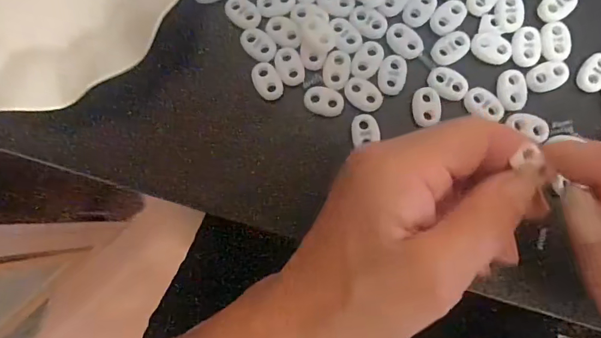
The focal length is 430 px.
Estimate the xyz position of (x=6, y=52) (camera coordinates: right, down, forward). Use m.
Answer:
(-0.173, -0.068, 0.251)

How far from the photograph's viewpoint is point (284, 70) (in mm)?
244

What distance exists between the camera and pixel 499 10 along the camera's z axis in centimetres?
24.3

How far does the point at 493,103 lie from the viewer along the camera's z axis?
9.23 inches

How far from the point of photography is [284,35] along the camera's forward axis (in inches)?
9.70

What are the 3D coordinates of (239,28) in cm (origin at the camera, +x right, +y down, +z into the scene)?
(-3.5, -8.2, 24.8)

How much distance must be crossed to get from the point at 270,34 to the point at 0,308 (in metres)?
0.88

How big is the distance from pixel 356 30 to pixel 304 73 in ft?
0.13

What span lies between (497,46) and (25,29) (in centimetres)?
27.6

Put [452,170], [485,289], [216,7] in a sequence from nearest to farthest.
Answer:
1. [452,170]
2. [485,289]
3. [216,7]

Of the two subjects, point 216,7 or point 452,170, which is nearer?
point 452,170

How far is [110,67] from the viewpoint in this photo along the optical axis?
0.24 metres

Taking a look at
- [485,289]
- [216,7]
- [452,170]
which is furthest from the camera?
[216,7]

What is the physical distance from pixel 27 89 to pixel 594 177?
0.886 feet

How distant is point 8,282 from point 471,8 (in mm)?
928

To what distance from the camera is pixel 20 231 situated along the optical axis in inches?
31.62

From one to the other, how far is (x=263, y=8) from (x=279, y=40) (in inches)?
0.84

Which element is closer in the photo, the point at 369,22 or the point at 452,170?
the point at 452,170

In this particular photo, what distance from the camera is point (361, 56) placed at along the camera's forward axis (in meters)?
0.24

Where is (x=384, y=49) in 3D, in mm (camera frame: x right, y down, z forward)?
(48, -68, 243)

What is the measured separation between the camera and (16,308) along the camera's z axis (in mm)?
854

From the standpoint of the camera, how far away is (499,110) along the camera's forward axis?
235mm

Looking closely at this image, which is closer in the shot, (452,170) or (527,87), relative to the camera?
(452,170)
